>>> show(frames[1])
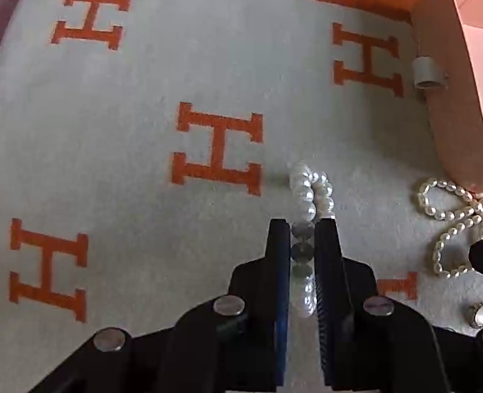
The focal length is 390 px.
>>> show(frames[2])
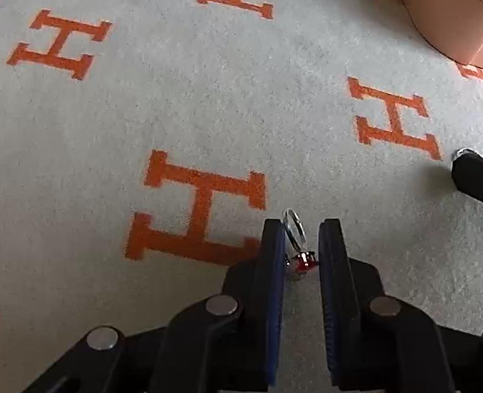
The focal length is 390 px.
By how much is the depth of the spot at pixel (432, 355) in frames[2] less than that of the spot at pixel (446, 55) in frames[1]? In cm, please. 12.2cm.
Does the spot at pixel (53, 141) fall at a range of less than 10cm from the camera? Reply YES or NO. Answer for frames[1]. NO.
